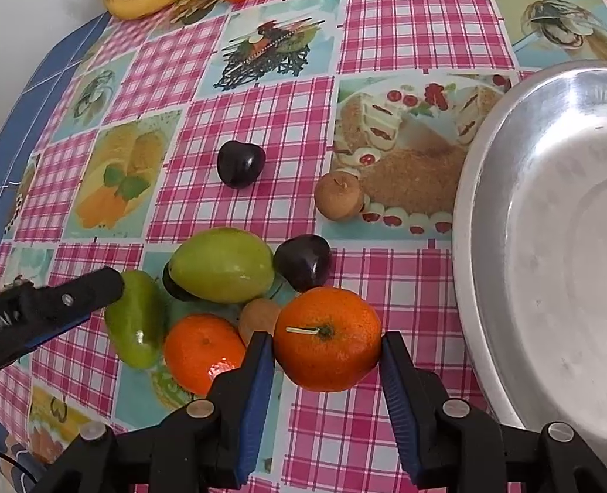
deeper of the spot at pixel (295, 185) and the spot at pixel (497, 195): spot at pixel (295, 185)
more distant of the spot at pixel (424, 273) / the spot at pixel (327, 119): spot at pixel (327, 119)
the spot at pixel (562, 144) observed depth (centimetres): 15.6
camera-to-spot at pixel (444, 250) distance (centimetres): 16.6
the spot at pixel (336, 415) distance from viewpoint (centimetres): 15.5
the spot at pixel (424, 273) distance from the spot at pixel (497, 195) (centimetres): 5.2
the spot at pixel (444, 250)–the spot at pixel (562, 144) distance (centimetres): 9.5
